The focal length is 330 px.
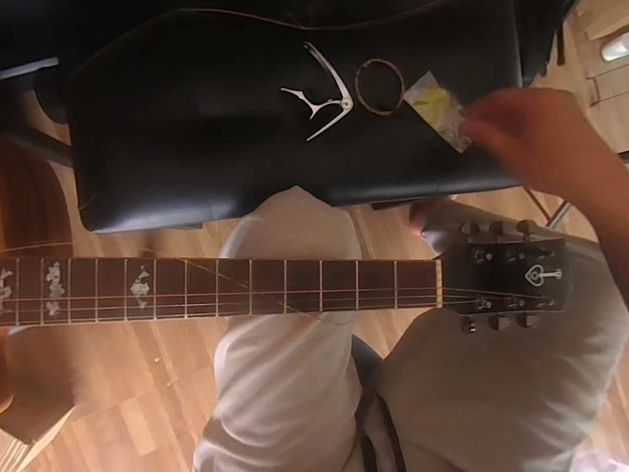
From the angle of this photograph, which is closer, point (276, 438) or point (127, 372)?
point (276, 438)

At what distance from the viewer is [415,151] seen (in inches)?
16.24

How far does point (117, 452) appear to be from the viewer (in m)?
0.80

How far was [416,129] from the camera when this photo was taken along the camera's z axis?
40.2 centimetres

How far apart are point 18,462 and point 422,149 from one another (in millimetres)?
959

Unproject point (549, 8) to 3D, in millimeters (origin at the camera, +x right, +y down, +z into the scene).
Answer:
(608, -590, 875)

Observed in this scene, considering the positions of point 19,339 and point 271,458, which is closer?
point 271,458

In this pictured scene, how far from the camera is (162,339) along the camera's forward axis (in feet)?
2.69

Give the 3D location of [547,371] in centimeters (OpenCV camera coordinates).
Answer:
(28.3, 16.5, 40.7)

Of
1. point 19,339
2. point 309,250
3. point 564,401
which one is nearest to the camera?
point 309,250

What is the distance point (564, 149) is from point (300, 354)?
28.4cm

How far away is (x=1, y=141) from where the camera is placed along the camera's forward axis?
284mm

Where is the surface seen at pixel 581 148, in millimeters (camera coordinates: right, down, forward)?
(212, -70, 269)

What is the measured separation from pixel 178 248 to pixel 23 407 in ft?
1.51

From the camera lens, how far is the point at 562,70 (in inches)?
41.29

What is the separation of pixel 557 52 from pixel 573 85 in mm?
193

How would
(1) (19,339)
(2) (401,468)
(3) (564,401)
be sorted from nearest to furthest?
(2) (401,468)
(3) (564,401)
(1) (19,339)

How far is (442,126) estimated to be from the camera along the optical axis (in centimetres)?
40.2

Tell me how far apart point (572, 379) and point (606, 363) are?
49 millimetres

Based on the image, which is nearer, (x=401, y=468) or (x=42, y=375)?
(x=401, y=468)

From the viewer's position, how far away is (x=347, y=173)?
424 millimetres

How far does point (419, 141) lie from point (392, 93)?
0.220 feet

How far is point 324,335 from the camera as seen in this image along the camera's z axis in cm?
30.4
